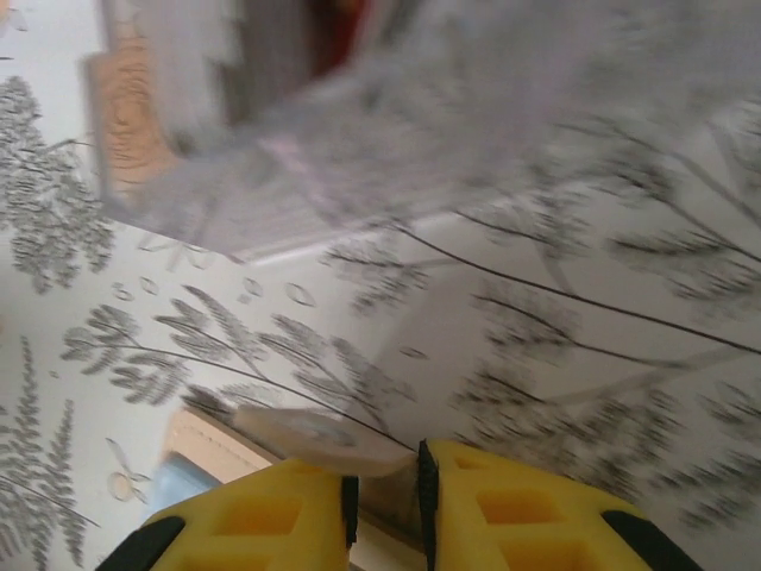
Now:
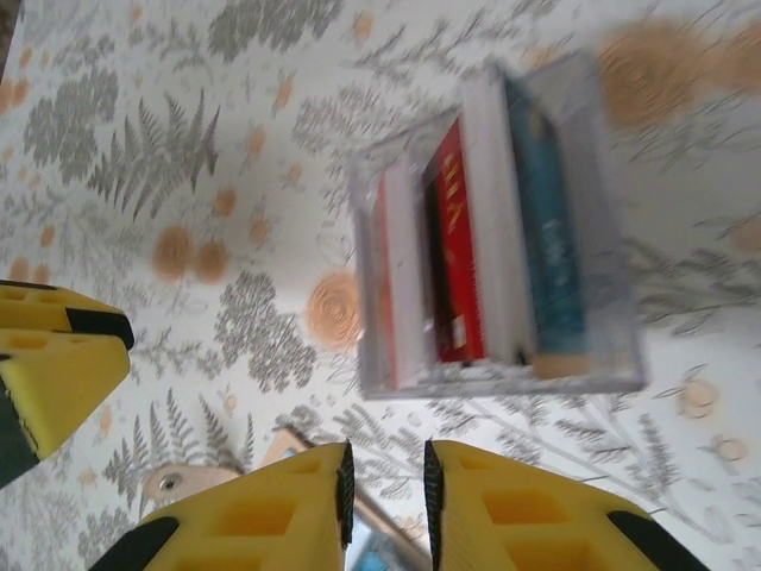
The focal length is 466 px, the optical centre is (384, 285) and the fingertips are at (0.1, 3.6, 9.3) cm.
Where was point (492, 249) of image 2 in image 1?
out of view
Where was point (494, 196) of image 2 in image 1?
out of view
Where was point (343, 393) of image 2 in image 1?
[167, 266]
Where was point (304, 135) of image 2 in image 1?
out of view
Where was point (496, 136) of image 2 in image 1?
out of view
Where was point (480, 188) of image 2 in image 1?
out of view
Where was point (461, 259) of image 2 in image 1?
out of view
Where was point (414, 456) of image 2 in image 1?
[306, 367]
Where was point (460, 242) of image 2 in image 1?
out of view
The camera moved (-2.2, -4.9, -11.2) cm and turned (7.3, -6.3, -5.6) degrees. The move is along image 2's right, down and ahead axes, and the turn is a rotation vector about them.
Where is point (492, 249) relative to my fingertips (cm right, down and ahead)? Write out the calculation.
Match in image 1: out of view, so can't triangulate
Depth ≈ 12.4 cm
Right of the camera = (x - centre x) * depth / focal length = (492 - 384) * 12.4 / 466 = 2.9 cm
Down from the camera = (y - centre y) * depth / focal length = (249 - 285) * 12.4 / 466 = -1.0 cm
Offset = (right, down, depth) - fingertips = (2.9, -1.0, 12.4) - (0.1, 3.6, 9.3) = (2.8, -4.6, 3.1) cm
Between the fingers? no
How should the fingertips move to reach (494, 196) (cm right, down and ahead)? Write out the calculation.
Match in image 1: out of view, so can't triangulate
Depth ≈ 12.6 cm
Right of the camera = (x - centre x) * depth / focal length = (494 - 384) * 12.6 / 466 = 3.0 cm
Down from the camera = (y - centre y) * depth / focal length = (196 - 285) * 12.6 / 466 = -2.4 cm
Offset = (right, down, depth) - fingertips = (3.0, -2.4, 12.6) - (0.1, 3.6, 9.3) = (2.9, -6.0, 3.3) cm
Between the fingers? no
